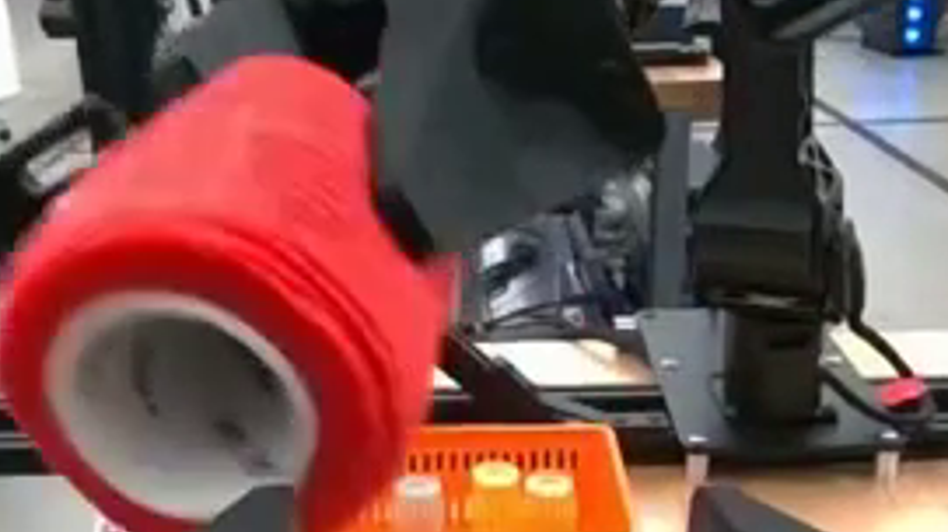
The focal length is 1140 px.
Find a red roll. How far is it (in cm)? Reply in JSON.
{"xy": [222, 316], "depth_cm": 11.8}
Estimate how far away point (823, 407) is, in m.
0.666
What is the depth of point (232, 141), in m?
0.131
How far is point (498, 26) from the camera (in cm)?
16.6
